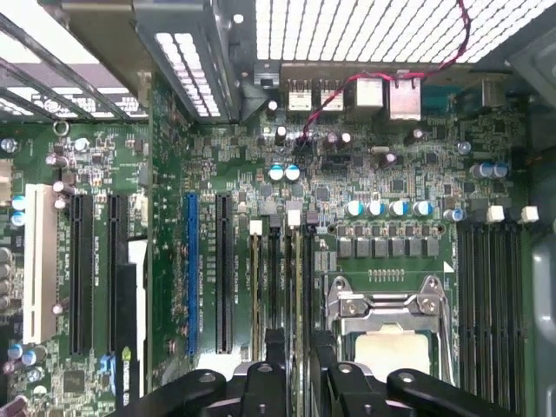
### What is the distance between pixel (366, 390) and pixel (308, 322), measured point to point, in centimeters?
10.2 centimeters

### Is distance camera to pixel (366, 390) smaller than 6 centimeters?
no

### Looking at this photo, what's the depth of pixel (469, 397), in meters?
0.095 meters

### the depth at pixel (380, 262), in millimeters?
205 millimeters

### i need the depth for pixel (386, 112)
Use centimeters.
18.3 centimeters

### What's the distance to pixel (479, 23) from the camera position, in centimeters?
13.9 centimeters

